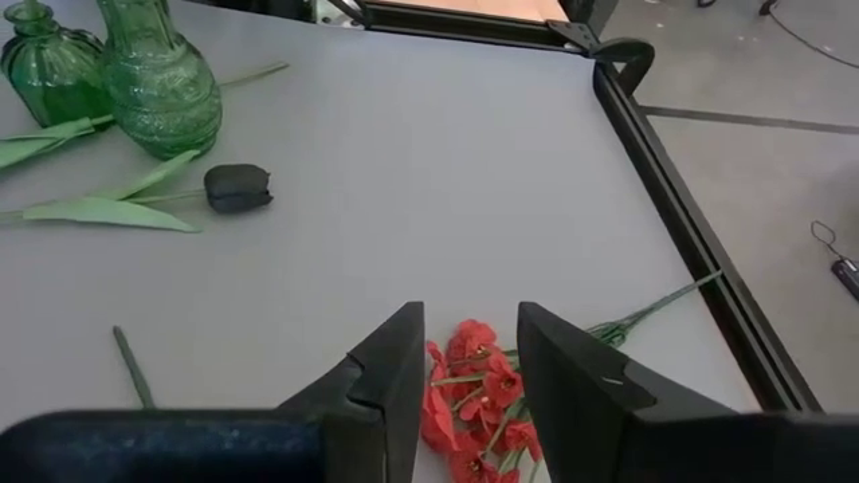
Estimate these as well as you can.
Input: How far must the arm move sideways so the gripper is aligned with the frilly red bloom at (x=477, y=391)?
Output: 0.017 m right
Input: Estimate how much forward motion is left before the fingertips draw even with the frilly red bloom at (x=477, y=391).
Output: 0.120 m
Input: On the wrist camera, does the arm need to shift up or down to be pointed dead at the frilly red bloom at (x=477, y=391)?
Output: down
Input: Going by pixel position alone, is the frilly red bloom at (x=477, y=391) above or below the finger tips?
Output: below
